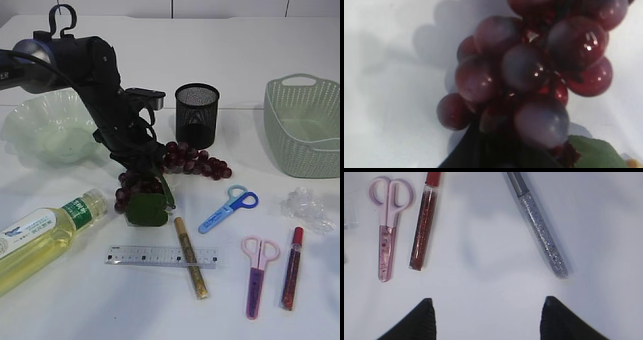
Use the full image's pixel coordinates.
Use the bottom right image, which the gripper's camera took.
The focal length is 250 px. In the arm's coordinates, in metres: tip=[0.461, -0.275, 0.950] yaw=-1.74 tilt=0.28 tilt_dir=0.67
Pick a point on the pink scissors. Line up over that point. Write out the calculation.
Pink scissors: at (388, 227)
Where the gripper would land: (513, 242)
Offset right in the picture ~ -0.145 m
Offset up in the picture ~ 0.014 m
Picture right, in the arm's axes = (cos(yaw), sin(yaw)) = (cos(-1.74), sin(-1.74)) = (-0.168, -0.986)
Picture up, in the arm's axes = (-sin(yaw), cos(yaw)) = (0.986, -0.168)
Move = offset right * picture right + offset up * picture up = -0.145 * (-0.168, -0.986) + 0.014 * (0.986, -0.168) = (0.038, 0.141) m
Goal = tip + move = (0.461, -0.275) + (0.038, 0.141) = (0.499, -0.134) m
Distance to move = sqrt(0.038**2 + 0.141**2) = 0.146 m
Lined up to begin with (within 0.02 m)? 0.146 >= 0.02, so no
